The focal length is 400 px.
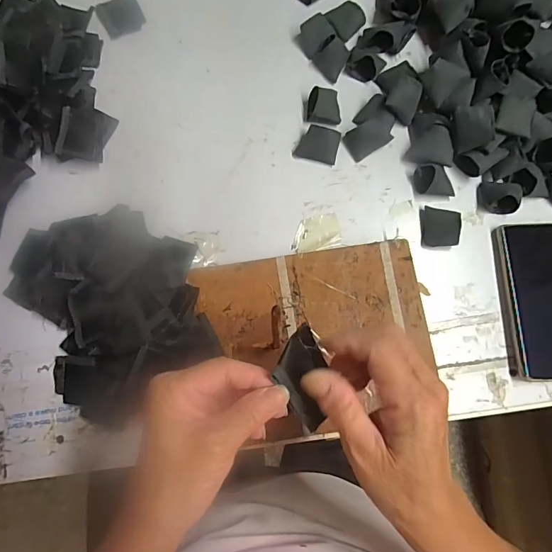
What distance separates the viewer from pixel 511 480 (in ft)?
3.138

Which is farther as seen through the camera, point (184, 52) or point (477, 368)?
point (184, 52)

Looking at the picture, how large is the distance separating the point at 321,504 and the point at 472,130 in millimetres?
396

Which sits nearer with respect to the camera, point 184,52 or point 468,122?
point 468,122

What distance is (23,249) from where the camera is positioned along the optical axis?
417mm

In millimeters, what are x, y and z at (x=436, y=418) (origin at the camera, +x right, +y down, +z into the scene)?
(83, 74, 212)

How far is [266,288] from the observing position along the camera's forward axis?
413 millimetres

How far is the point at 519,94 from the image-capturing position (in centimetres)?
42.6

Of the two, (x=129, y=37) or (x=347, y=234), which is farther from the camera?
(x=129, y=37)

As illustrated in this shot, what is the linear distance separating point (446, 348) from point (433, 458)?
0.736 ft

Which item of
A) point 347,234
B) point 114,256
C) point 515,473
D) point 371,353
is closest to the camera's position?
point 371,353

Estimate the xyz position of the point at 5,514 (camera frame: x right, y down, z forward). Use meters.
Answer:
(-0.767, 0.675, 1.105)

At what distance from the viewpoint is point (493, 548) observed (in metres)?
0.243

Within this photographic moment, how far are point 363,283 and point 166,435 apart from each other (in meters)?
0.263

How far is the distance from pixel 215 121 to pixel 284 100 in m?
0.085

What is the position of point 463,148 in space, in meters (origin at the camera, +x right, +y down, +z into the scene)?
(0.199, -0.136, 0.441)

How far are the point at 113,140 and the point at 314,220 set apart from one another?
0.243 meters

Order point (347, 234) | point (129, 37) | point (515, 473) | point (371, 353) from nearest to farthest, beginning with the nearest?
point (371, 353) → point (347, 234) → point (129, 37) → point (515, 473)

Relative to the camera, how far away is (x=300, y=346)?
0.259 meters

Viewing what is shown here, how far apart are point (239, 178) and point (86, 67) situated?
0.222 meters

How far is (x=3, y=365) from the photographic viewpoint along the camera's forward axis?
39.9 cm

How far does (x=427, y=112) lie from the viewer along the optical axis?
47.1cm

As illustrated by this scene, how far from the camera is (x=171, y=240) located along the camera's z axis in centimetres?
42.0
